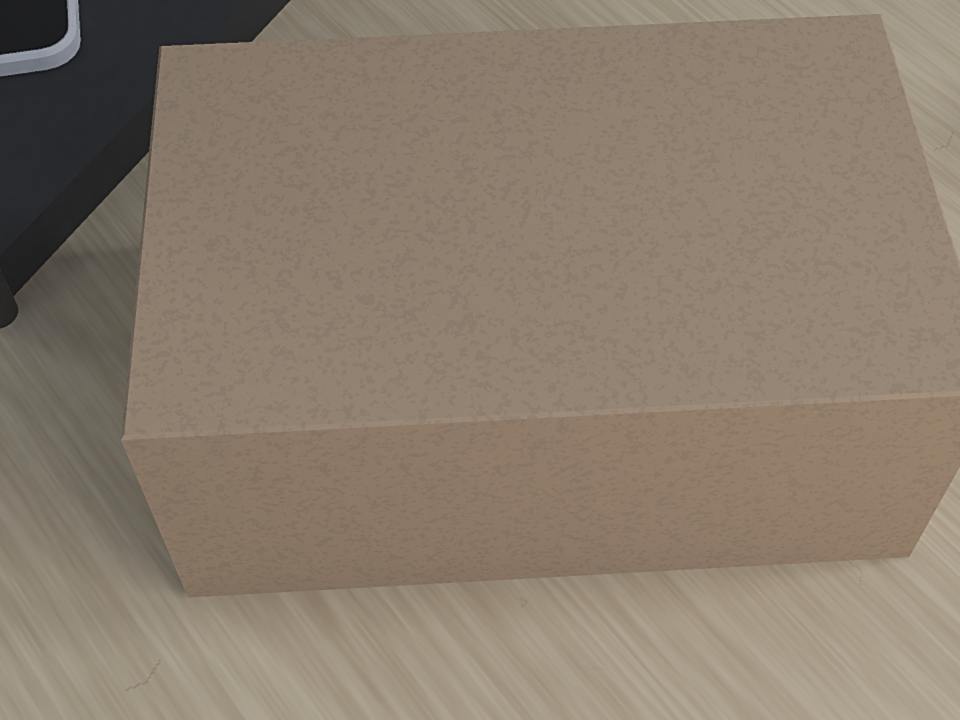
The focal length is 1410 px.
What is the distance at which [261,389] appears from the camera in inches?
11.55

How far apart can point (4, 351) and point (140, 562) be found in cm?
8.0

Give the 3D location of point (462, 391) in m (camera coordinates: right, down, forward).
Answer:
(-0.004, 0.007, 0.293)

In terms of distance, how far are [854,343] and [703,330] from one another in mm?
32

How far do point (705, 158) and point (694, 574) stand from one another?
0.343ft

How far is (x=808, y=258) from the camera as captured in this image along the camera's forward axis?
12.27 inches

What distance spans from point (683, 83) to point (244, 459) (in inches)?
5.52

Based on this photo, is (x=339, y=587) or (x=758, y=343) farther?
(x=339, y=587)

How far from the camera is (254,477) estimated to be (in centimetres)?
30.3

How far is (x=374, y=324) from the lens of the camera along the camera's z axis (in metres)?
0.30

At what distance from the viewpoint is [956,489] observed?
368 millimetres

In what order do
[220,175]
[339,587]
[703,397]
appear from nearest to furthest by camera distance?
[703,397], [220,175], [339,587]

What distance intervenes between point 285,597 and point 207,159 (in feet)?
0.36

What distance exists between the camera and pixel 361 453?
0.30 metres

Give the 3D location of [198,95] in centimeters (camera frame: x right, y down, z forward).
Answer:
(-6.8, -6.4, 34.1)

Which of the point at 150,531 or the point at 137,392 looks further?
the point at 150,531

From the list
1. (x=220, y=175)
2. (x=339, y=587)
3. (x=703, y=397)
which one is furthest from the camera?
(x=339, y=587)

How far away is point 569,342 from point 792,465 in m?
0.06

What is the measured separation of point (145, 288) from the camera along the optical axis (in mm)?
308

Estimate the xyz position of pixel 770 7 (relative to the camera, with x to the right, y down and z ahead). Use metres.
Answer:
(0.097, -0.118, 0.470)

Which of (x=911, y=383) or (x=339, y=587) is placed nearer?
(x=911, y=383)

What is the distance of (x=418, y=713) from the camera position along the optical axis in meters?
0.34

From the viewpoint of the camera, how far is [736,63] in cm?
34.6
